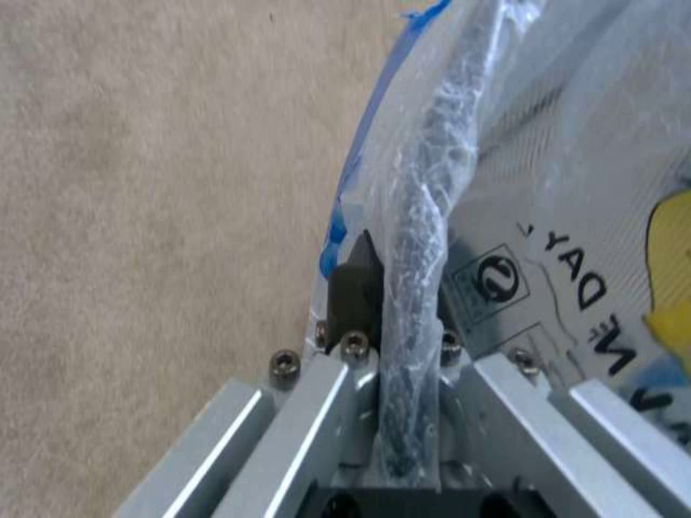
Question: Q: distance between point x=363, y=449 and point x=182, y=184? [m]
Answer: 0.348 m

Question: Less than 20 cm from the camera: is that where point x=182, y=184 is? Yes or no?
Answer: No

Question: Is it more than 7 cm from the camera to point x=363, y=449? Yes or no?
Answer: Yes

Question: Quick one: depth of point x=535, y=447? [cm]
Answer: 7.2 cm

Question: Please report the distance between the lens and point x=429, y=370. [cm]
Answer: 9.9 cm

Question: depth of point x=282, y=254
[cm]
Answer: 39.0 cm

